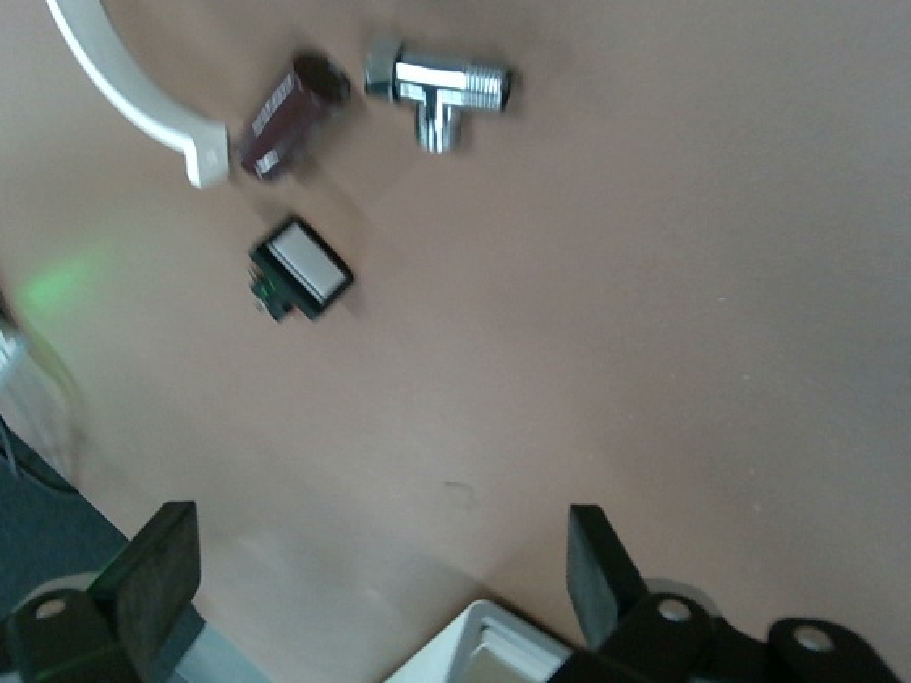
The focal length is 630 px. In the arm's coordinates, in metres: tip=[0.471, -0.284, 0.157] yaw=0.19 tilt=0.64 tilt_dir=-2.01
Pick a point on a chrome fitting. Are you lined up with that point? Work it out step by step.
Chrome fitting: at (444, 84)
Spot straight below the gripper: (540, 252)
Offset right in the picture ≈ -0.040 m
Offset up in the picture ≈ 0.078 m
Picture right, in the arm's axes = (cos(yaw), sin(yaw)) = (cos(0.19), sin(0.19)) = (0.982, 0.189)
Picture up, in the arm's axes = (-sin(yaw), cos(yaw)) = (-0.189, 0.982)
Move = offset right · picture right + offset up · picture up = -0.040 · (0.982, 0.189) + 0.078 · (-0.189, 0.982) = (-0.054, 0.069) m
Target = tip + move = (0.471, -0.284) + (-0.054, 0.069) = (0.417, -0.215) m
Distance to move = √((-0.054)² + 0.069²) = 0.088 m
Lined up (within 0.02 m)? 0.088 ≥ 0.02, so no
